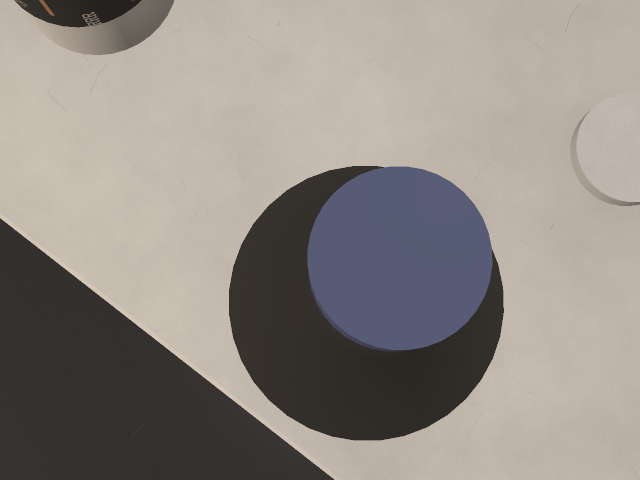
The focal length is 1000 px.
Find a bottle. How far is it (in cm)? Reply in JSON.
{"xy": [378, 290], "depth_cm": 16.2}
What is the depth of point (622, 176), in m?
0.46
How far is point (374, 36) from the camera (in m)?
0.48
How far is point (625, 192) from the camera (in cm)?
45.7
